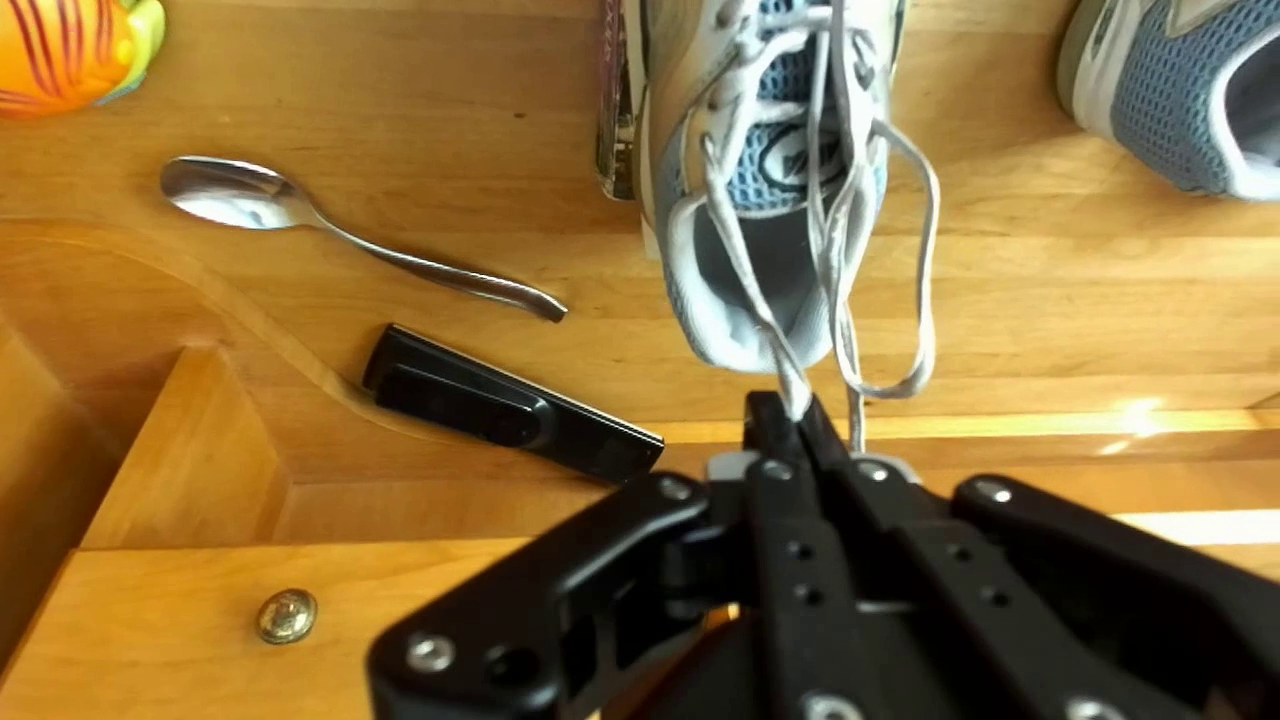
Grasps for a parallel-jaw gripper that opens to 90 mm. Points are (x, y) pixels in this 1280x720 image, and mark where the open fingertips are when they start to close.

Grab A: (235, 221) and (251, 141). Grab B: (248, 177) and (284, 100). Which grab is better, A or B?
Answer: A

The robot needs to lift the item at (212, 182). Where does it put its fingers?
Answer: [[233, 127], [261, 234]]

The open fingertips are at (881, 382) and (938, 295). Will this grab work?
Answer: Yes

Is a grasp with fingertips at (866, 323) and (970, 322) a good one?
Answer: No

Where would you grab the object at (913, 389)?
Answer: [[771, 348], [983, 331]]

